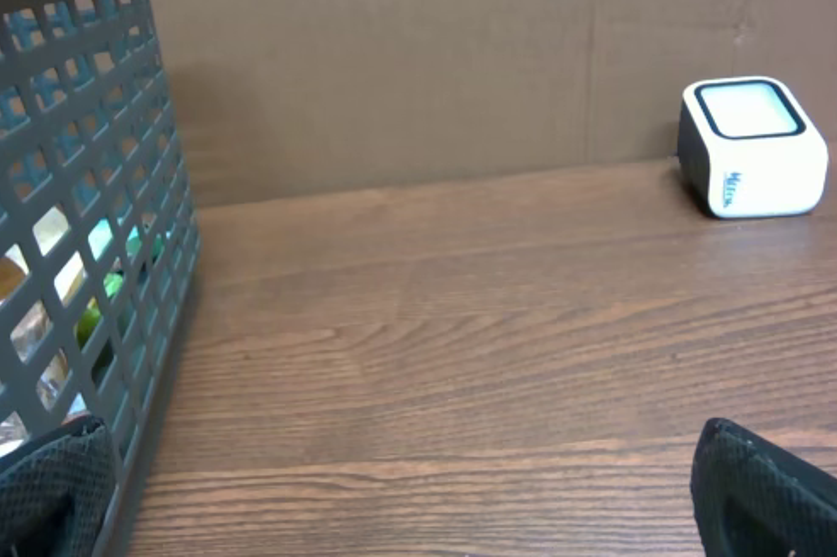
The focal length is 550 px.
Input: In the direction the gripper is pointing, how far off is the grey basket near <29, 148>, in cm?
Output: approximately 12.5 centimetres
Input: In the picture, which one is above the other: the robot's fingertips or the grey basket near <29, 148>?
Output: the grey basket near <29, 148>
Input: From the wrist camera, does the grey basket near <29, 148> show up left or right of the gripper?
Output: left
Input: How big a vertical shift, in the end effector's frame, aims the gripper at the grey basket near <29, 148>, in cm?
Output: up 1.9 centimetres
